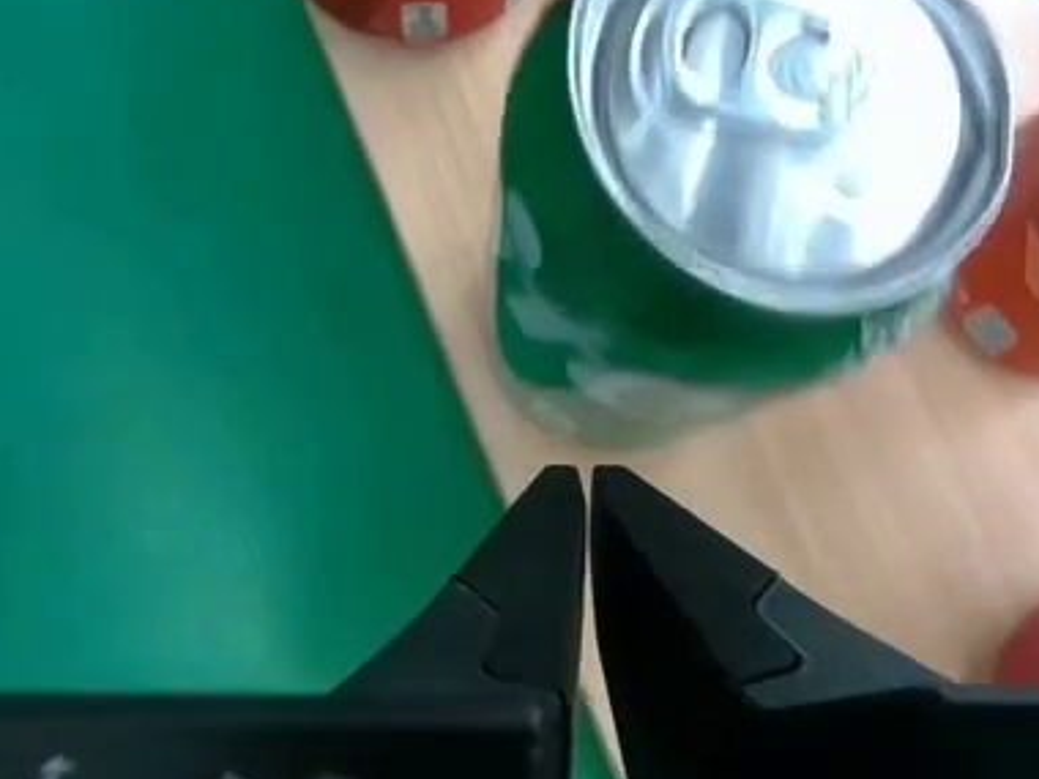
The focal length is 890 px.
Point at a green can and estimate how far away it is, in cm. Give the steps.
Position in the image: (758, 148)
Opposite edges: (504, 151), (1010, 151)
Size in the image = 1010 − 504 = 506 px
Real size ≈ 6.0 cm
Depth = focal length × real size / size in the image = 890 × 6.0 / 506 = 10.6 cm
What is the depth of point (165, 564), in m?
0.243
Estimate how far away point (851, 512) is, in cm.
21.9
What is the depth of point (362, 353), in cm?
25.9
